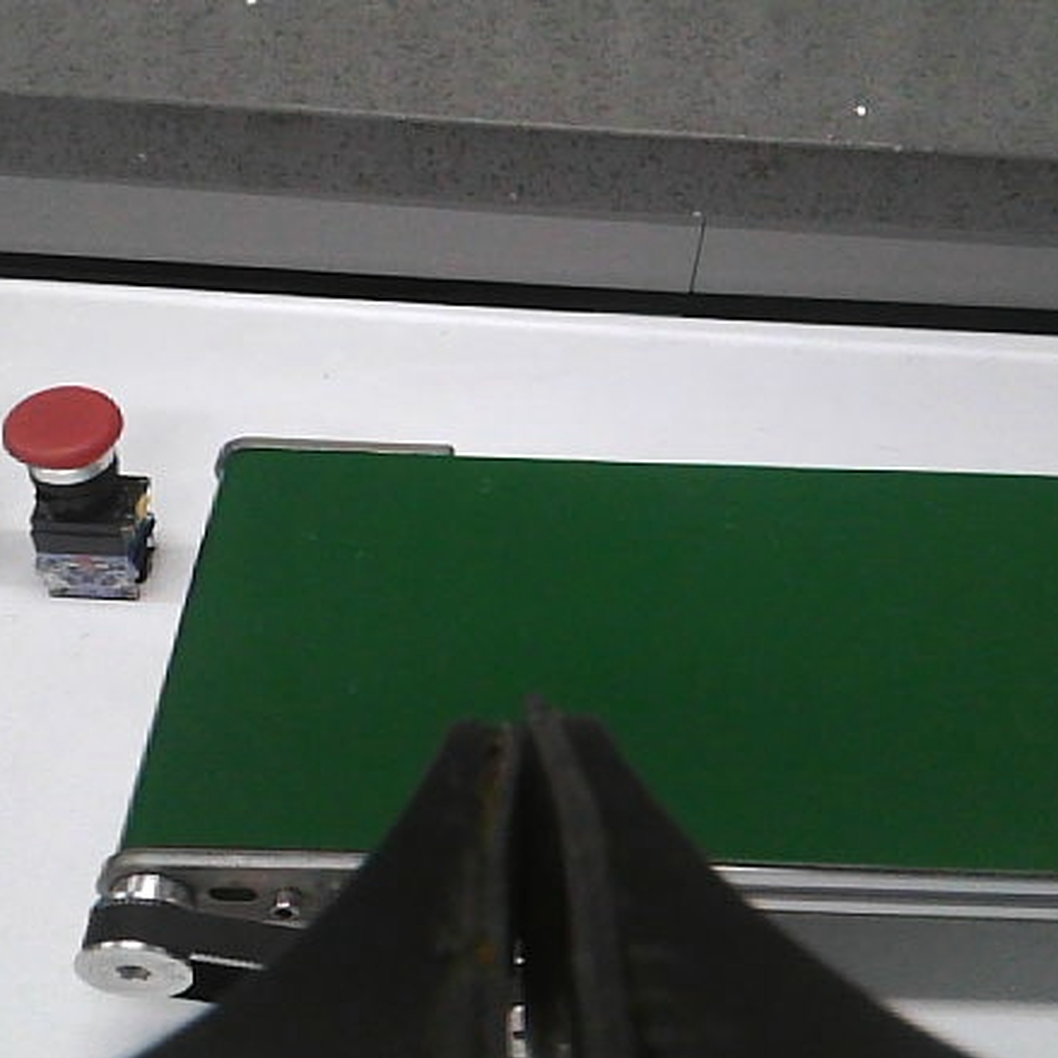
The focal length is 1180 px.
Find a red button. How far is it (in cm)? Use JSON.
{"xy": [66, 427], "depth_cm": 39.8}
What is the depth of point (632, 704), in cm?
33.5
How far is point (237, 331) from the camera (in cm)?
56.1
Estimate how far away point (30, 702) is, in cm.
40.8
